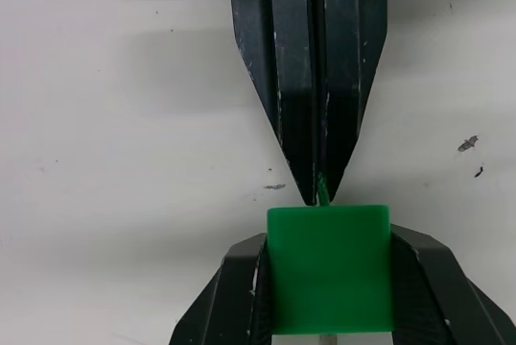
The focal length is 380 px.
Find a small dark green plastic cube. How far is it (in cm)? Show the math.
Location: (328, 268)
Endpoints: (328, 205), (331, 334)
Apparent size = √((331 - 328)² + (334 - 205)²) = 129 px
Real size ≈ 2.8 cm
Distance = focal length · real size / apparent size = 380 · 2.8 / 129 = 8.2 cm
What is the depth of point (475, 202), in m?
0.115
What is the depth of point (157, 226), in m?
0.110
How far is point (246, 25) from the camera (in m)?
0.082
